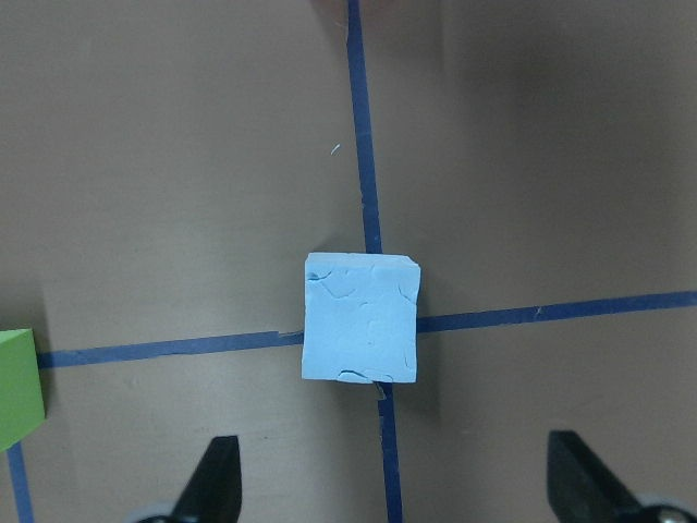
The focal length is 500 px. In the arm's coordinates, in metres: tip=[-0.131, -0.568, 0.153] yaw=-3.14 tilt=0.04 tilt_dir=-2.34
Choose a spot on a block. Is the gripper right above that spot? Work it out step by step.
Block: at (359, 294)
Going straight down, the gripper lands at: (372, 360)
Offset right in the picture ≈ -0.005 m
Offset up in the picture ≈ 0.034 m
Picture right, in the arm's axes = (cos(yaw), sin(yaw)) = (cos(-3.14), sin(-3.14)) = (-1.000, -0.002)
Picture up, in the arm's axes = (-sin(yaw), cos(yaw)) = (0.002, -1.000)
Move = offset right × picture right + offset up × picture up = -0.005 × (-1.000, -0.002) + 0.034 × (0.002, -1.000) = (0.005, -0.034) m
New position = tip + move = (-0.131, -0.568) + (0.005, -0.034) = (-0.126, -0.602) m
Distance to move = √(0.005² + (-0.034)²) = 0.034 m
Lined up (within 0.02 m)? 0.034 ≥ 0.02, so no
